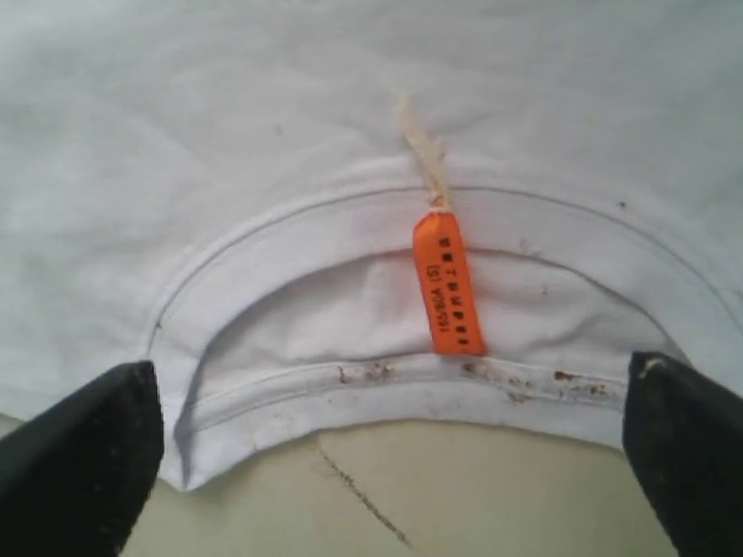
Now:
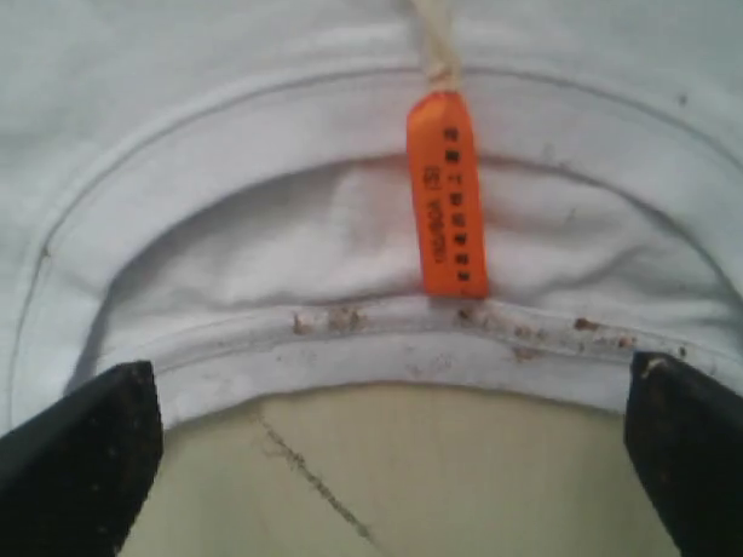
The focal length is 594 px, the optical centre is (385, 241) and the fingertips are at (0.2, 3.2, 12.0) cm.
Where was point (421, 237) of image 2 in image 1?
[429, 314]
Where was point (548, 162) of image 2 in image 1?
[524, 252]
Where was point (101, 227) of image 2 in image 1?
[198, 305]
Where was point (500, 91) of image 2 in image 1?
[484, 201]
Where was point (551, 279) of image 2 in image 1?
[533, 340]
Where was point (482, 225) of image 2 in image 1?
[475, 303]
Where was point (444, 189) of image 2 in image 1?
[443, 280]
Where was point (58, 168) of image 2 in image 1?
[167, 265]
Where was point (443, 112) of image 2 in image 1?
[437, 227]
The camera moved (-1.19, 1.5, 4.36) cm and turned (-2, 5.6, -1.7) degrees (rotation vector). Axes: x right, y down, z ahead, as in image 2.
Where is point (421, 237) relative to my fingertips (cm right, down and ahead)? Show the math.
Match in image 1: (429, 314)
Lens distortion: small
Without the rotation = (429, 314) rotated by (2, -5.6, 1.7) degrees = (369, 293)
Disparity in y = 293 - 237 = 56 px
Pixels from centre = 293 - 241 = 52 px
Depth = (focal length · move down - pixels from centre · move ahead) / disparity = (594 · 1.5 - 52 · 4.36) / 56 = (891 - 226.72) / 56 = 664.28 / 56 = 11.9 cm
Right of the camera = (x - centre x) · depth / focal length = (421 - 385) · 11.9 / 594 = 0.7 cm
Down from the camera = (y - centre y) · depth / focal length = (237 - 241) · 11.9 / 594 = -0.1 cm
From the fingertips = (right, down, depth) - fingertips = (0.7, -0.1, 11.9) - (0.2, 3.2, 12.0) = (0.5, -3.3, -0.1) cm
Is that point where the fingertips would close? no
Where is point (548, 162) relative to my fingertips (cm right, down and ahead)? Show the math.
Match in image 1: (524, 252)
Lens distortion: small
Without the rotation = (524, 252) rotated by (2, -5.6, 1.7) degrees = (464, 234)
Disparity in x = 464 - 548 = -84 px
Pixels from centre = 464 - 385 = 79 px
Depth = (focal length · move right - pixels from centre · move ahead) / disparity = (594 · (-1.19) - 79 · 4.36) / (-84) = (-706.86 - 344.44) / (-84) = -1051.3 / (-84) = 12.5 cm
Right of the camera = (x - centre x) · depth / focal length = (548 - 385) · 12.5 / 594 = 3.4 cm
Down from the camera = (y - centre y) · depth / focal length = (162 - 241) · 12.5 / 594 = -1.7 cm
From the fingertips = (right, down, depth) - fingertips = (3.4, -1.7, 12.5) - (0.2, 3.2, 12.0) = (3.2, -4.9, 0.5) cm
Is that point where the fingertips would close? no
